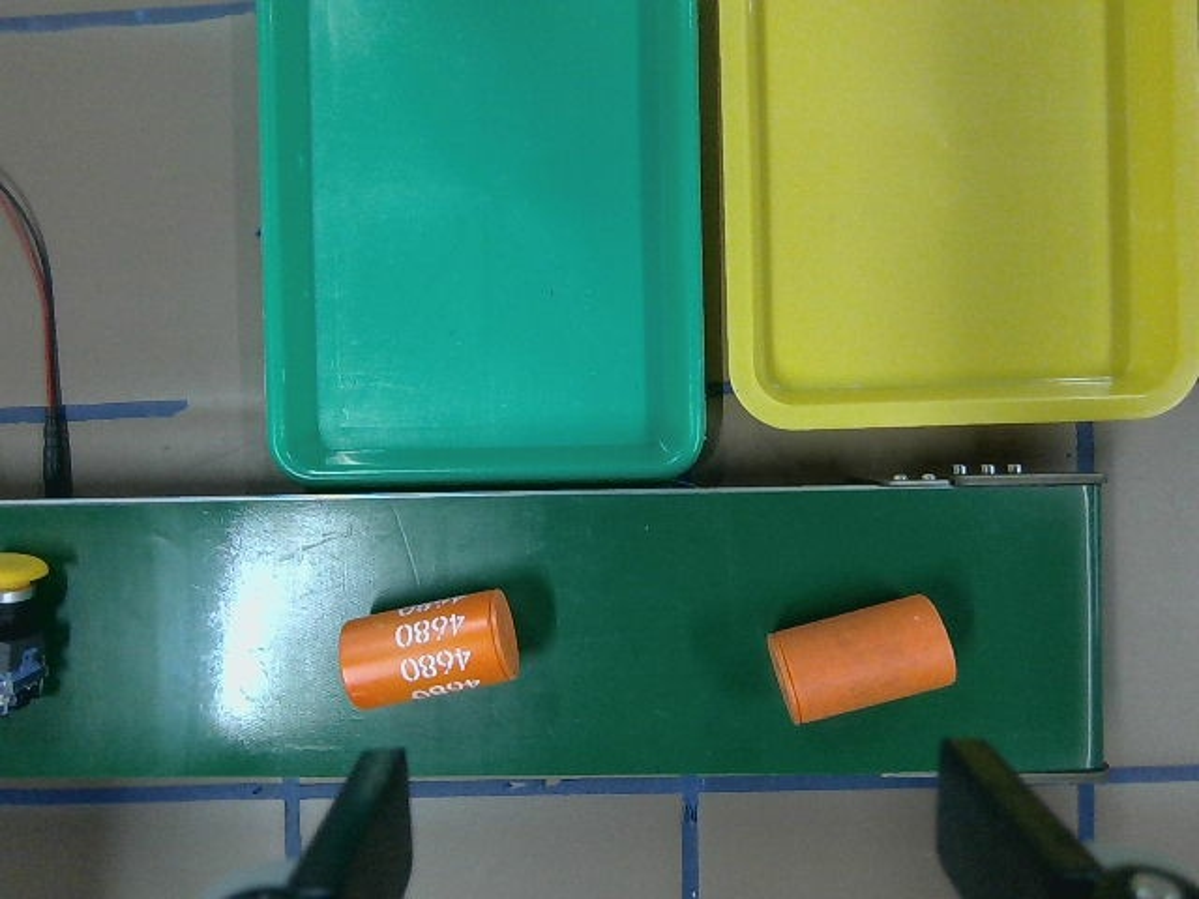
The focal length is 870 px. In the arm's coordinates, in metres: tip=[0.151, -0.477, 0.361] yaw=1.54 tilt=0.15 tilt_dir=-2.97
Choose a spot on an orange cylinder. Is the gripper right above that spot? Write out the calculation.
Orange cylinder: at (881, 654)
Spot straight below the gripper: (646, 579)
Offset right in the picture: about 0.115 m
Offset up in the picture: about -0.036 m
Picture right, in the arm's axes = (cos(yaw), sin(yaw)) = (cos(1.54), sin(1.54)) = (0.031, 1.000)
Picture up, in the arm's axes = (-sin(yaw), cos(yaw)) = (-1.000, 0.031)
Move = offset right * picture right + offset up * picture up = 0.115 * (0.031, 1.000) + (-0.036) * (-1.000, 0.031) = (0.040, 0.114) m
New position = tip + move = (0.151, -0.477) + (0.040, 0.114) = (0.191, -0.363) m
Length of the move = sqrt(0.040^2 + 0.114^2) = 0.121 m
Lined up (within 0.02 m)? 0.121 >= 0.02, so no
